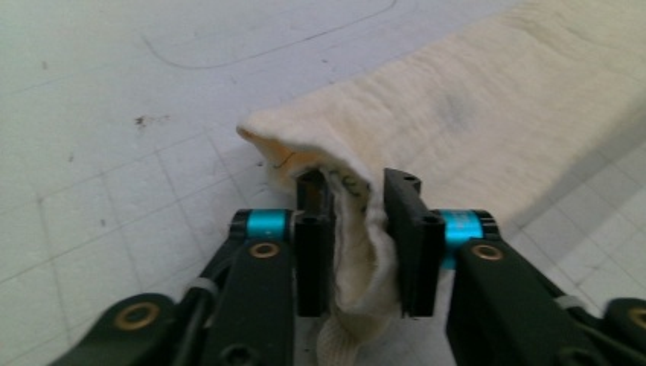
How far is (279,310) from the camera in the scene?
0.053m

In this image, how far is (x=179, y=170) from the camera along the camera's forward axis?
12.3 centimetres

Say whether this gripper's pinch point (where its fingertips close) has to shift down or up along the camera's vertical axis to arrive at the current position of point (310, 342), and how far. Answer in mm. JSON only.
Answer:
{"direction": "down", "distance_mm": 32}

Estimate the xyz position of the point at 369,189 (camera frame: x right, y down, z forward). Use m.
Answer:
(0.013, 0.002, 0.095)

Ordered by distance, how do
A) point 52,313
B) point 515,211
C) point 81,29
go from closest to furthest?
point 52,313 < point 515,211 < point 81,29

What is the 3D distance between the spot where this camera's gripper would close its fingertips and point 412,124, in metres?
0.042

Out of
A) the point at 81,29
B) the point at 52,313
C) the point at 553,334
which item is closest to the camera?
the point at 553,334

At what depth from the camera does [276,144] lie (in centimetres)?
9.9

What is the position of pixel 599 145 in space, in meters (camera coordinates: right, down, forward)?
(0.121, -0.016, 0.144)

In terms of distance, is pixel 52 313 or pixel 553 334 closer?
pixel 553 334

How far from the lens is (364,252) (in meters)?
0.090

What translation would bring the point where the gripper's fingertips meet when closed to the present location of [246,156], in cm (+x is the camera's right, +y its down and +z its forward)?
(-3.9, -1.8, 1.5)

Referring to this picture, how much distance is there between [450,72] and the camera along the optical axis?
154 mm

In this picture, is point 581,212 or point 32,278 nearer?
point 32,278

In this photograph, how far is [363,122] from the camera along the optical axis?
0.124m

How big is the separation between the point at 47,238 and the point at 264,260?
8.6cm

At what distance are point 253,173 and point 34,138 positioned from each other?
0.280 ft

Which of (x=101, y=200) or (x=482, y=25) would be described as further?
(x=482, y=25)

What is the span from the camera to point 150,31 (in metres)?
0.163

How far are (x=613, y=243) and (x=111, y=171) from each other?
0.184m

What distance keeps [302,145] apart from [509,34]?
150 millimetres

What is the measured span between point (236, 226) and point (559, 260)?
0.361 ft

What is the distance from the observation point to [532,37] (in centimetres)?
17.7

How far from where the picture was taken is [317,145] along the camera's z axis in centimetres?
9.5

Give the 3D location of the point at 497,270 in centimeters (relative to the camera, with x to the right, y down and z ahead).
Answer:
(3.3, 1.7, 6.3)

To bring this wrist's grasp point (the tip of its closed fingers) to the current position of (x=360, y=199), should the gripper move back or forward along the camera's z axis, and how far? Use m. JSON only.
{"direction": "back", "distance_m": 0.018}
